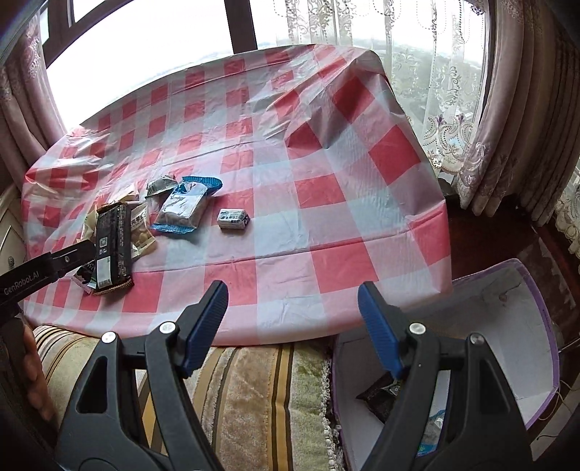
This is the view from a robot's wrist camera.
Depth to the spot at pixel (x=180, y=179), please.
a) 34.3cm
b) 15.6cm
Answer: a) 34.3cm
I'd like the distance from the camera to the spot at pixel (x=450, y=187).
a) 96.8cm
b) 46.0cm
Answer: a) 96.8cm
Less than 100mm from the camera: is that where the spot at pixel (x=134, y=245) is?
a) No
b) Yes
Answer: a) No
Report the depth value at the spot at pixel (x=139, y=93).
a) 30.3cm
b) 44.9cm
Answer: b) 44.9cm
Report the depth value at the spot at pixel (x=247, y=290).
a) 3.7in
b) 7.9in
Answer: b) 7.9in
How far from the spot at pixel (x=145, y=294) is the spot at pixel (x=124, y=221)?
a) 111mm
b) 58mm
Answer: a) 111mm
